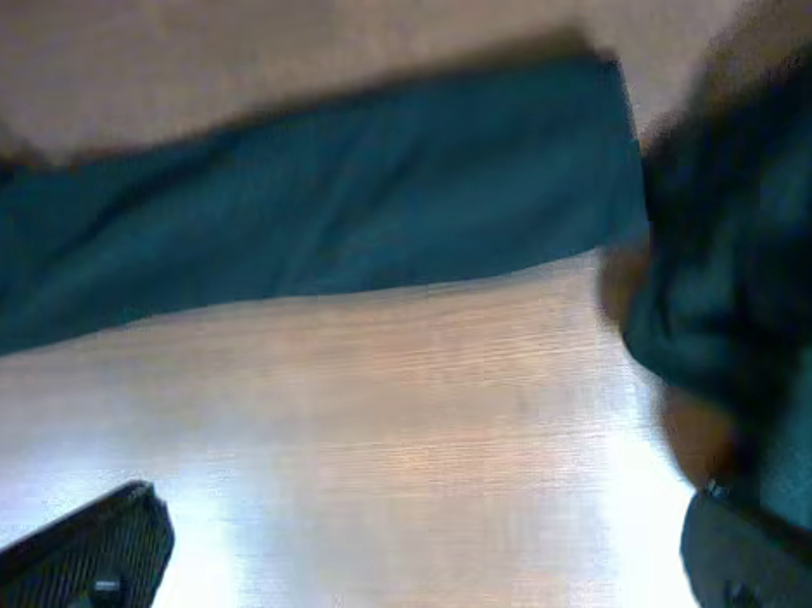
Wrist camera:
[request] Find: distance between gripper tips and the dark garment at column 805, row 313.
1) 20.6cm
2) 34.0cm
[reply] 1
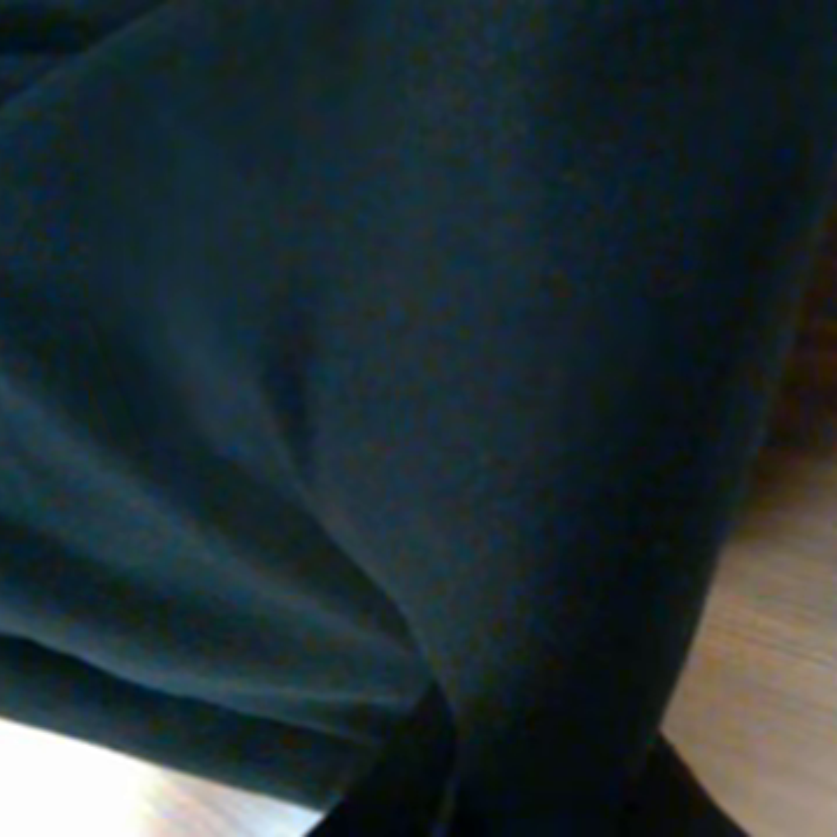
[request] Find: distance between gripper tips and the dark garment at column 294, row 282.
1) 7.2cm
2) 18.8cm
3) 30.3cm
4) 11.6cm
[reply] 1
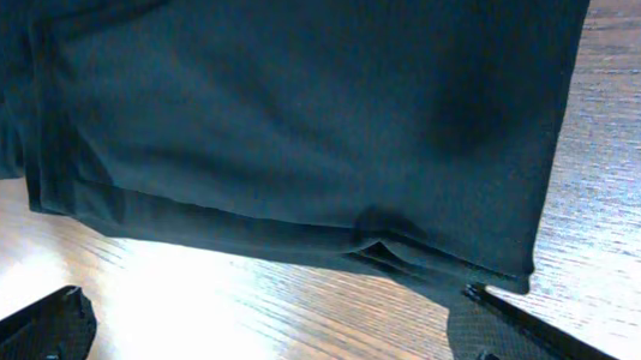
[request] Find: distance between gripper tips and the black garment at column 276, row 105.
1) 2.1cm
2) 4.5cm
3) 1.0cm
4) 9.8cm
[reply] 4
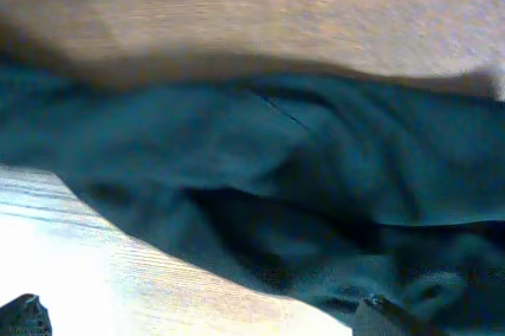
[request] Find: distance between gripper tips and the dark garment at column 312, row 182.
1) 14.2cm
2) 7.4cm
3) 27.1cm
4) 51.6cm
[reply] 1
